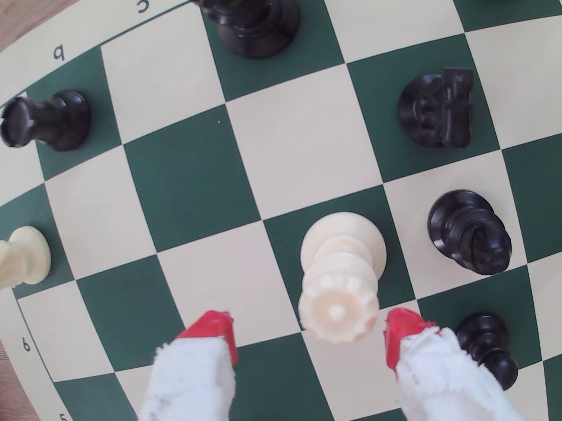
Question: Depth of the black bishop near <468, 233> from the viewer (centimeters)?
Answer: Close to 12.1 centimeters.

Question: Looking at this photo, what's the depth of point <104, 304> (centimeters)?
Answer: Somewhere near 16.7 centimeters.

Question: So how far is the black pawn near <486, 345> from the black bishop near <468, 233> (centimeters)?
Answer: Around 4.1 centimeters.

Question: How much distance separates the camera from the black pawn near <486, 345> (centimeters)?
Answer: Close to 13.8 centimeters.

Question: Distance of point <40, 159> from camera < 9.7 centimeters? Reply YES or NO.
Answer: NO

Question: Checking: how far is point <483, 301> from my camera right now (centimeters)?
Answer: The depth is 14.8 centimeters.

